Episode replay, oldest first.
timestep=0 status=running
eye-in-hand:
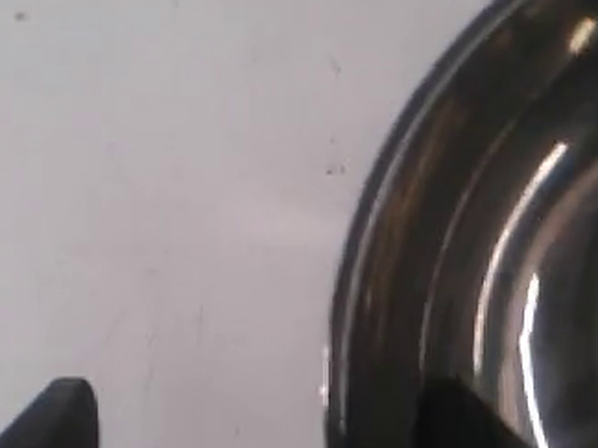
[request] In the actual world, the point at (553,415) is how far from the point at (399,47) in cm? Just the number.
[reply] 7.8
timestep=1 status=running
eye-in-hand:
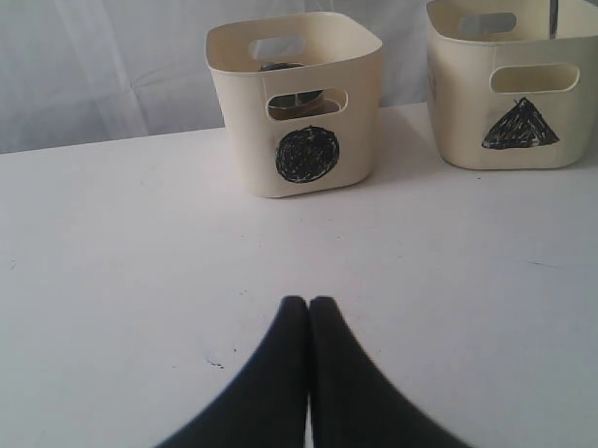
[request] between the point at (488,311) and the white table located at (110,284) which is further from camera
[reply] white table located at (110,284)
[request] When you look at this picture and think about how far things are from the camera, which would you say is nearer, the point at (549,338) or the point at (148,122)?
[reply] point at (549,338)
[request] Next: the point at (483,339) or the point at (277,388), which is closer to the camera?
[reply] point at (277,388)
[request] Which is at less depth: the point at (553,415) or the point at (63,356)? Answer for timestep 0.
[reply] point at (553,415)
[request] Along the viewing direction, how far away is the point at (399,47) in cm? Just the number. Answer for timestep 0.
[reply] 18.0
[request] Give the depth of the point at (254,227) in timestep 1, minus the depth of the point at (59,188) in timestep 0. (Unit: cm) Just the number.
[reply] 31.7
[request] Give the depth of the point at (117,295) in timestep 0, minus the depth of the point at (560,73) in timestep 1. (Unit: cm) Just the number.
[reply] -30.7
